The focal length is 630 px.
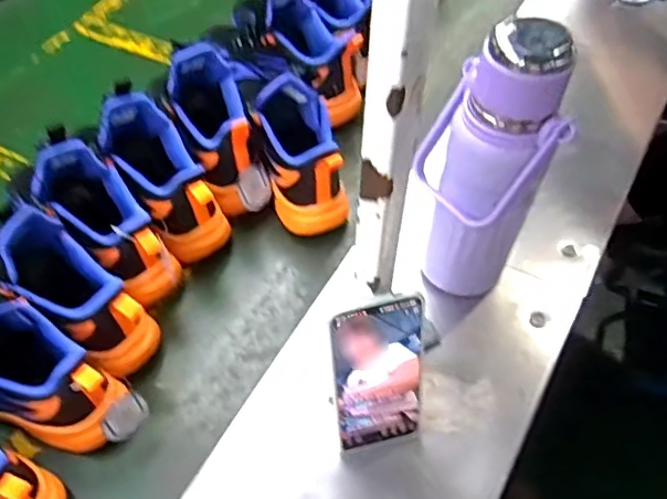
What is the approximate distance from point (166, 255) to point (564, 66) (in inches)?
16.33

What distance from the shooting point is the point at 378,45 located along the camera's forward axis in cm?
33.2

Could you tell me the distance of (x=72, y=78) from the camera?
96.2 cm

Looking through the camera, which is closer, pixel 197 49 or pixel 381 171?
pixel 381 171

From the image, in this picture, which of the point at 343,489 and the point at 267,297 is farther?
the point at 267,297

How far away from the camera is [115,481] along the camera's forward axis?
0.550 m

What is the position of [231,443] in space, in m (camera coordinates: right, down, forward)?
(-0.094, 0.178, 0.551)

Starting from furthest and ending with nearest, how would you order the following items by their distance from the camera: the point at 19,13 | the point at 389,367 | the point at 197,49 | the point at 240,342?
1. the point at 19,13
2. the point at 197,49
3. the point at 240,342
4. the point at 389,367

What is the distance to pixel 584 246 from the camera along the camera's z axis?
0.709 meters

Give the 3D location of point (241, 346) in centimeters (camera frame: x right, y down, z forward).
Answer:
(-9.7, 10.3, 64.2)

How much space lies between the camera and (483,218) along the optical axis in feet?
1.825

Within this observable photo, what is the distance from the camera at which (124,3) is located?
1079 mm

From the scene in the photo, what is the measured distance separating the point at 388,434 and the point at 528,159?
0.256 meters

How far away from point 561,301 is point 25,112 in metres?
0.763

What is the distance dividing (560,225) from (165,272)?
0.443m

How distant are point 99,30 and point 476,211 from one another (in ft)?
2.455

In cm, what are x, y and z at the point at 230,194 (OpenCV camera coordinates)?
(-12.0, -5.9, 72.9)

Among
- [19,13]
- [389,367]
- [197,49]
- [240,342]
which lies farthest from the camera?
[19,13]

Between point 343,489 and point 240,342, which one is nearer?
point 343,489

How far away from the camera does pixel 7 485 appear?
17.03 inches

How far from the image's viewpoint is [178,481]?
1.823 feet

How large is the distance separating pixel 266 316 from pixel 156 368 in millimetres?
128

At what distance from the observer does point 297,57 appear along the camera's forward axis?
32.28 inches
